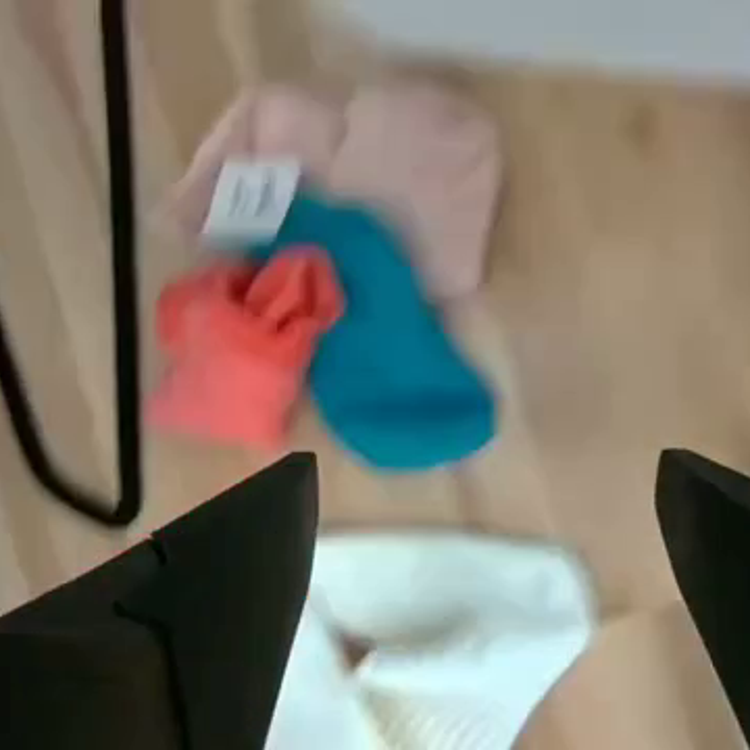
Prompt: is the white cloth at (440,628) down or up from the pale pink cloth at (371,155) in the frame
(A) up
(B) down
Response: B

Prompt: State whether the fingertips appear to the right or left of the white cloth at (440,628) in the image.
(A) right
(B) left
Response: A

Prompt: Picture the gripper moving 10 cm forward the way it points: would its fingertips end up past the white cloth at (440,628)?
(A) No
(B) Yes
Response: A

